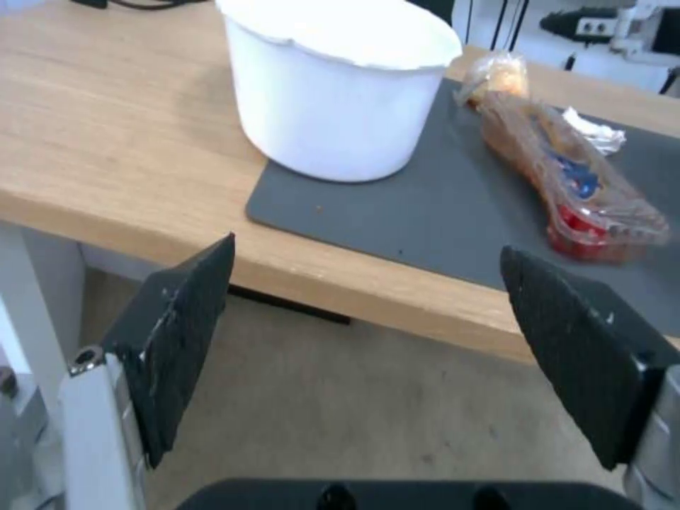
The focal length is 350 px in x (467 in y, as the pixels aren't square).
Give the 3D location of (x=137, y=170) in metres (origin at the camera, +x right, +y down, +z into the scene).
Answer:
(-0.178, -0.057, 0.298)

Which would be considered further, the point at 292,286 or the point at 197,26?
the point at 197,26

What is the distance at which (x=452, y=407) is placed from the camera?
1.132 meters

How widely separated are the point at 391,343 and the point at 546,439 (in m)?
0.551

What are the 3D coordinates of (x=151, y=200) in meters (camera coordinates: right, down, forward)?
(-0.154, -0.035, 0.280)

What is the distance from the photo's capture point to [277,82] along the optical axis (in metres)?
0.270

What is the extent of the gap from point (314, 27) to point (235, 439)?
2.849 feet

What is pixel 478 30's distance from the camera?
2696mm

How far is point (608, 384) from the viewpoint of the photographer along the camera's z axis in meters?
0.080

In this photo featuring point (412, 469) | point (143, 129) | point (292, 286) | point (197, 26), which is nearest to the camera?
point (292, 286)

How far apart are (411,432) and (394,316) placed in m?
0.897

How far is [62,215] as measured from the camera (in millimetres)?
267

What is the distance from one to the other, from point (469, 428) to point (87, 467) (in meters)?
1.199

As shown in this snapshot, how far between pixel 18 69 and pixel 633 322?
53.4 cm

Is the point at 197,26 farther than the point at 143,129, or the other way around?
the point at 197,26

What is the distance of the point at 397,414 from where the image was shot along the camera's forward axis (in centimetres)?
109.1

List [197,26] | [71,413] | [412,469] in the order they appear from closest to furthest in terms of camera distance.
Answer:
[71,413] < [197,26] < [412,469]

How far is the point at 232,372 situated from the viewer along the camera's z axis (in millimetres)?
1095

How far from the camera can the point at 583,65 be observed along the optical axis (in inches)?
104.94

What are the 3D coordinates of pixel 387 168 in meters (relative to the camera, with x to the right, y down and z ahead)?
(0.045, -0.064, 0.332)

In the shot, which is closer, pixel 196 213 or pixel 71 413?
pixel 71 413

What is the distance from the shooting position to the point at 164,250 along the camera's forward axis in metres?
0.269

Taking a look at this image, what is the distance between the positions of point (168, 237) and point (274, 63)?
0.423ft
